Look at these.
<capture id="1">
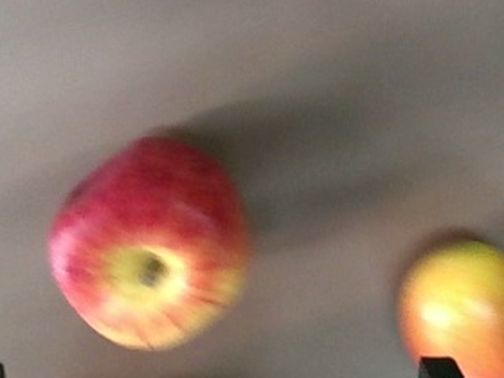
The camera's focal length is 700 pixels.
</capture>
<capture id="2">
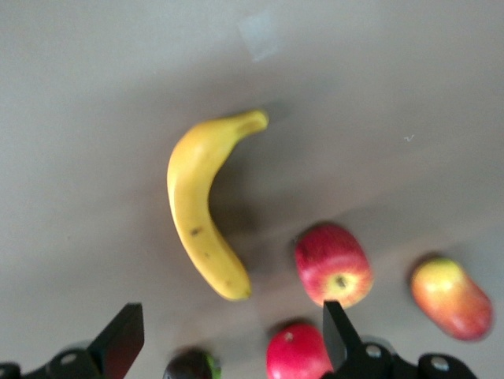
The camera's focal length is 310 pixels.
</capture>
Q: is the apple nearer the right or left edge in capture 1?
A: left
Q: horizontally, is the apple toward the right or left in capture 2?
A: right
